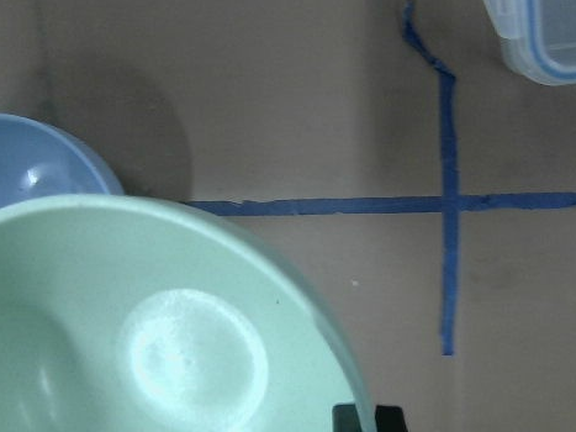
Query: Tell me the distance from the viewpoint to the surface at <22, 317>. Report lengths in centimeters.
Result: 18.2 cm.
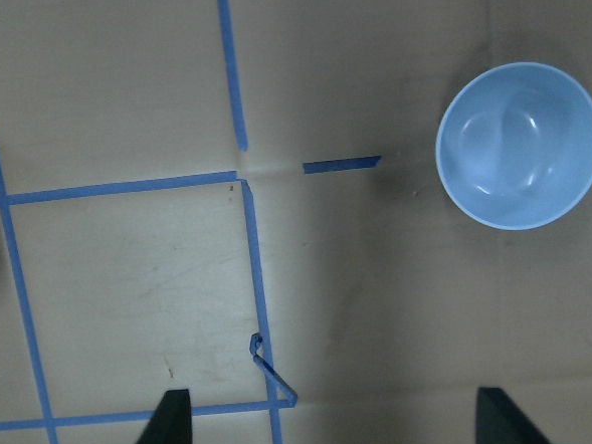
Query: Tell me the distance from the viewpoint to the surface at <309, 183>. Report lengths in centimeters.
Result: 44.3 cm.
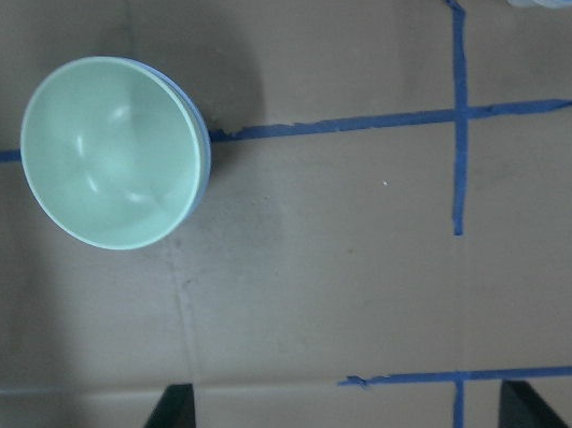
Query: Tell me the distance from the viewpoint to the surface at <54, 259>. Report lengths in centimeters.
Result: 45.7 cm.
